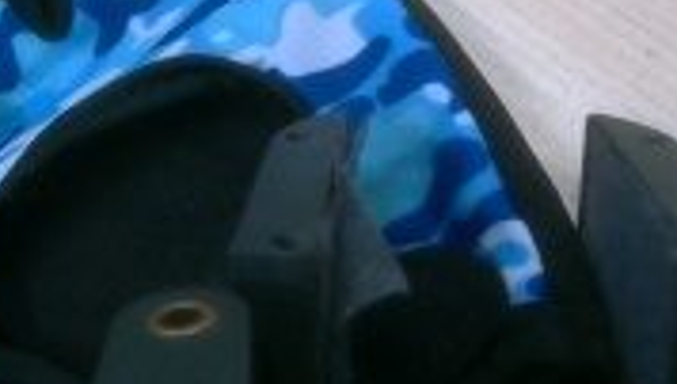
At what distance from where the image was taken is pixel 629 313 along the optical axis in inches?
3.13

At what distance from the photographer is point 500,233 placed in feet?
0.321

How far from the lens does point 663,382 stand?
7.2 cm

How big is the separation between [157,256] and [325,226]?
32 mm

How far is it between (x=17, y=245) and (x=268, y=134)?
0.037 metres

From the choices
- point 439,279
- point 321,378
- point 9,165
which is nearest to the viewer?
point 321,378

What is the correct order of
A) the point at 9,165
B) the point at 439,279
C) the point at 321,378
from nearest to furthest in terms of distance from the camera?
the point at 321,378
the point at 439,279
the point at 9,165

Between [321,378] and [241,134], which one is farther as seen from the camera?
[241,134]

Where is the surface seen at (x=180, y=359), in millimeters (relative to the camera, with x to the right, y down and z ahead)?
(-11, 12, 62)

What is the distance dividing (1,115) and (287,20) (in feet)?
0.164

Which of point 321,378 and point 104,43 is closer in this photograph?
point 321,378

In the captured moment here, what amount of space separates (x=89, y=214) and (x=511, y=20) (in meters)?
0.070

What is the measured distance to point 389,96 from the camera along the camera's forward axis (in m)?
0.108

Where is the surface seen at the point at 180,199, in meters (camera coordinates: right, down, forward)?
(-0.019, 0.001, 0.103)

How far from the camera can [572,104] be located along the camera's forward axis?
120mm

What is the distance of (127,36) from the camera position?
0.129 m

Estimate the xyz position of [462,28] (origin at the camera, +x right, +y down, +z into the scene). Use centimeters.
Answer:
(2.0, -2.6, 13.1)

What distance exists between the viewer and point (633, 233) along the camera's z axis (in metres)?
0.078

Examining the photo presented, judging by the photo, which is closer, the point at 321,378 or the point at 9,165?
the point at 321,378

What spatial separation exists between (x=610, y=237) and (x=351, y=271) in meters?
0.027

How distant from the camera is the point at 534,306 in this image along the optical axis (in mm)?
92

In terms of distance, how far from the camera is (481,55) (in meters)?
0.128
